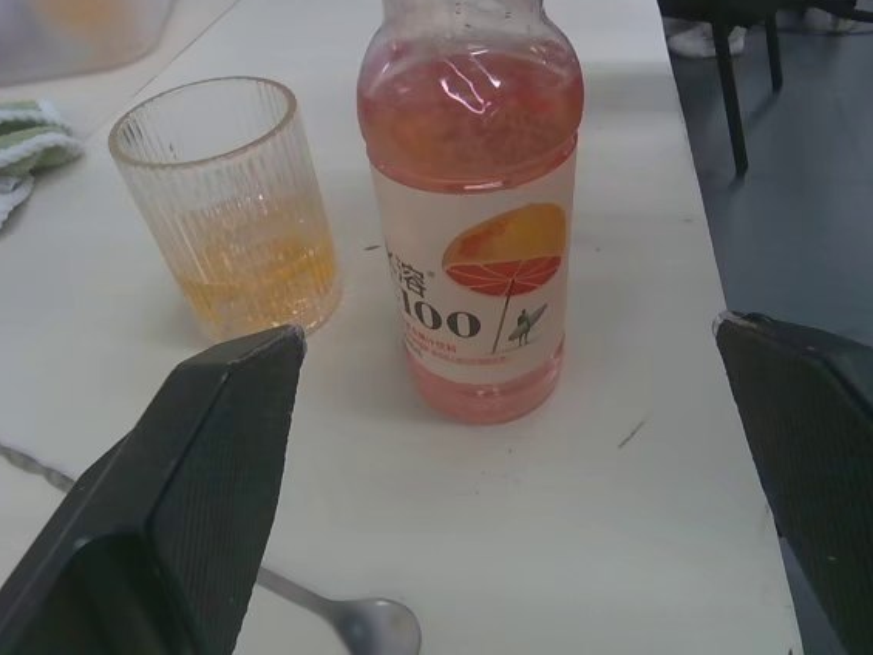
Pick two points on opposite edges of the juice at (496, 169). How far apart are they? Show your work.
True size ≈ 5.7 cm
Edge pixels: (371, 169), (575, 169)
Size in the image = 575 − 371 = 204 px
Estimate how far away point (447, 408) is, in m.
0.230
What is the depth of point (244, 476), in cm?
7.5
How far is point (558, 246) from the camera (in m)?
0.186
